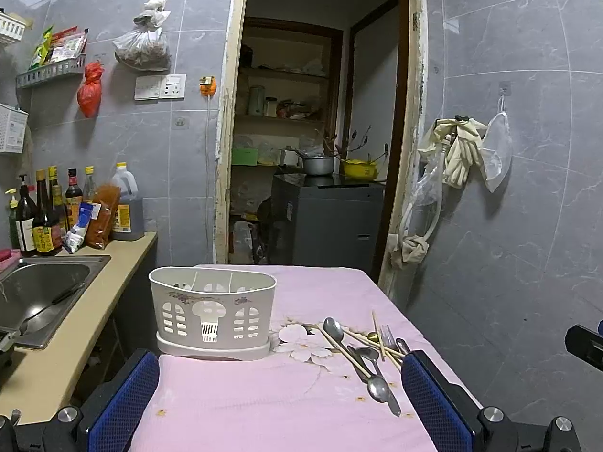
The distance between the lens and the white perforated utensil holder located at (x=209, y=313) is 40.1 cm.
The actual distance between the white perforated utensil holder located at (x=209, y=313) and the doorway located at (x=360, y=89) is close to 190.7 cm.
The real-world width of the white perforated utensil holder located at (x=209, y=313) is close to 17.5 cm.
